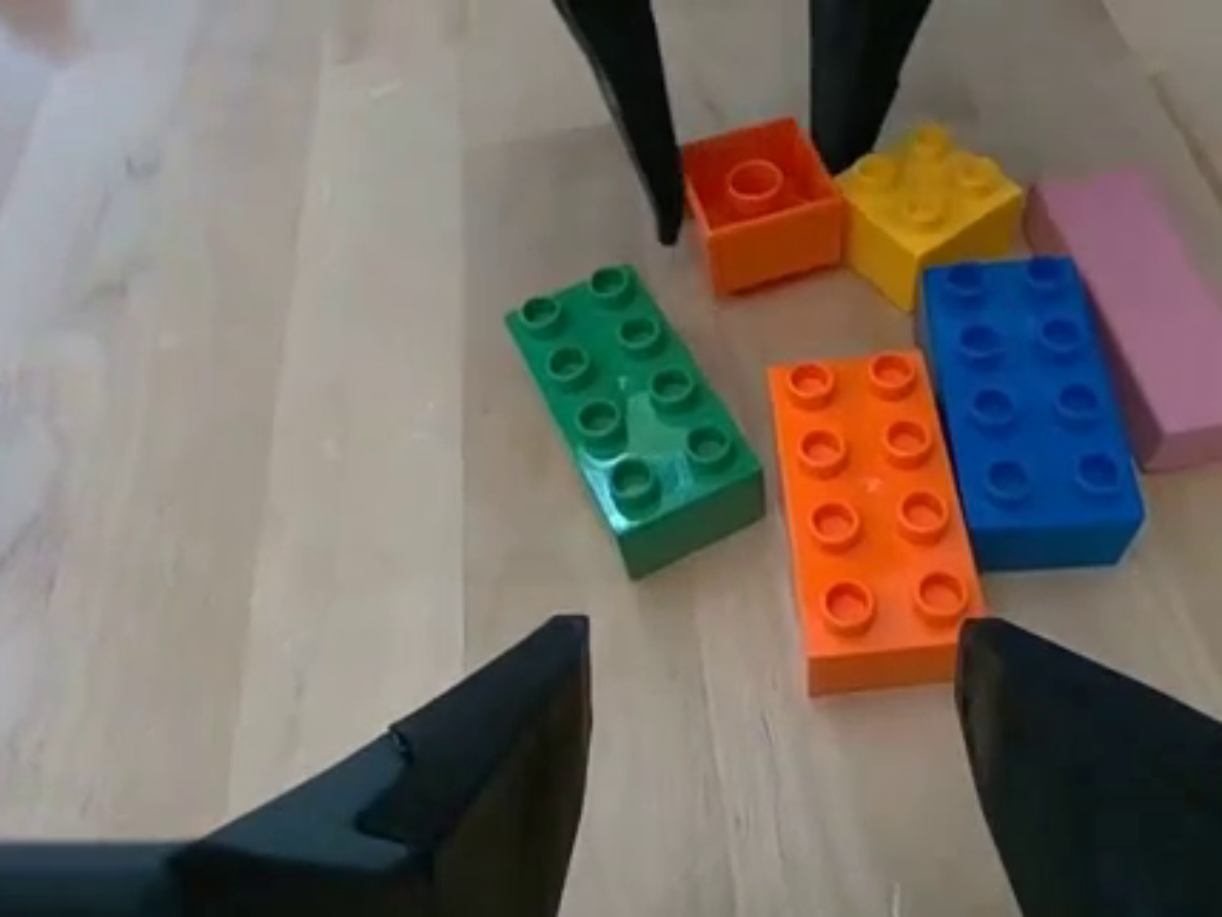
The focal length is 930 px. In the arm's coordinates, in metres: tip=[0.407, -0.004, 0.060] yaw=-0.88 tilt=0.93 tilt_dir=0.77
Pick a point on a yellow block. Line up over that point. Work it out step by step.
Yellow block: at (932, 200)
Going straight down, the gripper lands at: (786, 821)
Offset right in the image ~ 0.039 m
Offset up in the image ~ 0.126 m
Image right, in the arm's axes = (cos(yaw), sin(yaw)) = (cos(-0.88), sin(-0.88)) = (0.637, -0.771)
Image up, in the arm's axes = (-sin(yaw), cos(yaw)) = (0.771, 0.637)
Move = offset right * image right + offset up * image up = 0.039 * (0.637, -0.771) + 0.126 * (0.771, 0.637) = (0.122, 0.050) m
Goal = tip + move = (0.407, -0.004) + (0.122, 0.050) = (0.529, 0.046) m
Length of the move = sqrt(0.122**2 + 0.050**2) = 0.132 m
Lined up before moving (within 0.02 m)? 0.132 >= 0.02, so no
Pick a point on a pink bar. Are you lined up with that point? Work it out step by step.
Pink bar: at (1200, 394)
Going straight down, the gripper lands at: (786, 821)
Offset right in the image ~ 0.085 m
Offset up in the image ~ 0.075 m
Image right, in the arm's axes = (cos(yaw), sin(yaw)) = (cos(-0.88), sin(-0.88)) = (0.637, -0.771)
Image up, in the arm's axes = (-sin(yaw), cos(yaw)) = (0.771, 0.637)
Move = offset right * image right + offset up * image up = 0.085 * (0.637, -0.771) + 0.075 * (0.771, 0.637) = (0.112, -0.018) m
Goal = tip + move = (0.407, -0.004) + (0.112, -0.018) = (0.519, -0.022) m
Length of the move = sqrt(0.112**2 + (-0.018)**2) = 0.113 m
Lined up (within 0.02 m)? 0.113 >= 0.02, so no
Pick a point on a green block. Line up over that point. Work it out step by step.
Green block: at (662, 451)
Going straight down, the gripper lands at: (786, 821)
Offset right in the image ~ -0.021 m
Offset up in the image ~ 0.065 m
Image right, in the arm's axes = (cos(yaw), sin(yaw)) = (cos(-0.88), sin(-0.88)) = (0.637, -0.771)
Image up, in the arm's axes = (-sin(yaw), cos(yaw)) = (0.771, 0.637)
Move = offset right * image right + offset up * image up = -0.021 * (0.637, -0.771) + 0.065 * (0.771, 0.637) = (0.037, 0.058) m
Goal = tip + move = (0.407, -0.004) + (0.037, 0.058) = (0.444, 0.054) m
Length of the move = sqrt(0.037**2 + 0.058**2) = 0.069 m
Lined up before moving (within 0.02 m)? 0.069 >= 0.02, so no
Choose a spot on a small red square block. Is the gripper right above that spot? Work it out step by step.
Small red square block: at (770, 209)
Going straight down, the gripper lands at: (786, 821)
Offset right in the image ~ 0.003 m
Offset up in the image ~ 0.130 m
Image right, in the arm's axes = (cos(yaw), sin(yaw)) = (cos(-0.88), sin(-0.88)) = (0.637, -0.771)
Image up, in the arm's axes = (-sin(yaw), cos(yaw)) = (0.771, 0.637)
Move = offset right * image right + offset up * image up = 0.003 * (0.637, -0.771) + 0.130 * (0.771, 0.637) = (0.102, 0.080) m
Goal = tip + move = (0.407, -0.004) + (0.102, 0.080) = (0.509, 0.076) m
Length of the move = sqrt(0.102**2 + 0.080**2) = 0.130 m
Lined up (within 0.02 m)? 0.130 >= 0.02, so no
